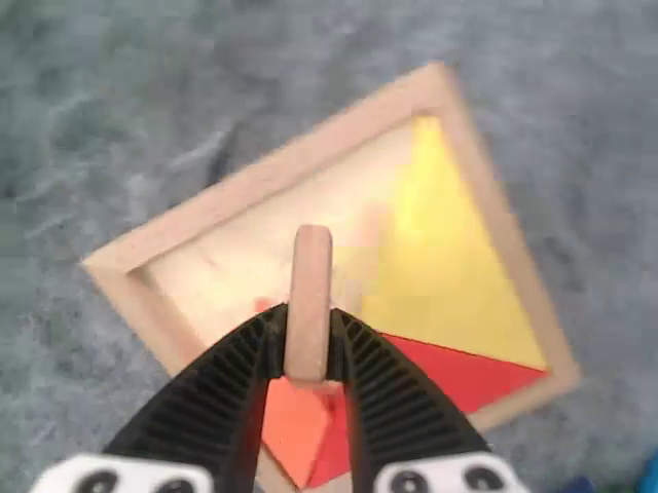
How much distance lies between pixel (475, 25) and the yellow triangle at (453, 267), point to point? ~7.3 cm
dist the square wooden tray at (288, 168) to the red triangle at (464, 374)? ~9.4 cm
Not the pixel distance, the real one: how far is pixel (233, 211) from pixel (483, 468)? ~9.9 cm
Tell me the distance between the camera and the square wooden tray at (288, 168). ~14.1 cm
